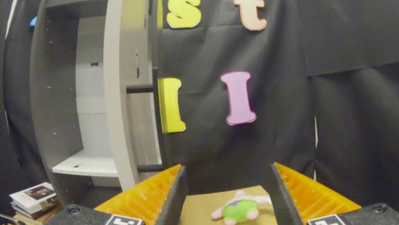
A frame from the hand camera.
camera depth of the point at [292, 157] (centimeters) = 113.0
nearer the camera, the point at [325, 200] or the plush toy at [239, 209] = point at [325, 200]
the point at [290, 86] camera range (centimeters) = 107.0
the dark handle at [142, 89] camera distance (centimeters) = 21.0
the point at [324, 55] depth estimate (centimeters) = 89.5
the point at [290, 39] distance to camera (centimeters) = 104.7
